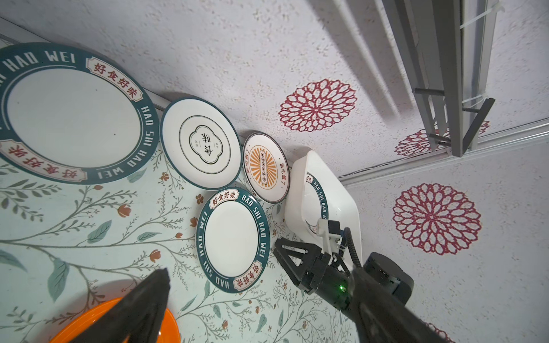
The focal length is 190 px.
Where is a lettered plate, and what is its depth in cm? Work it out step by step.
Pixel: (79, 123)
Endpoints: (79, 49), (79, 183)
Size in pixels = 183 − 49 = 134 px
Real size ≈ 17.9 cm
Distance = focal length × real size / size in pixels = 190 × 17.9 / 134 = 25.4 cm
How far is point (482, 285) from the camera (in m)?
0.516
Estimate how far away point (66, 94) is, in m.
0.254
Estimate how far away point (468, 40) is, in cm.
26.0
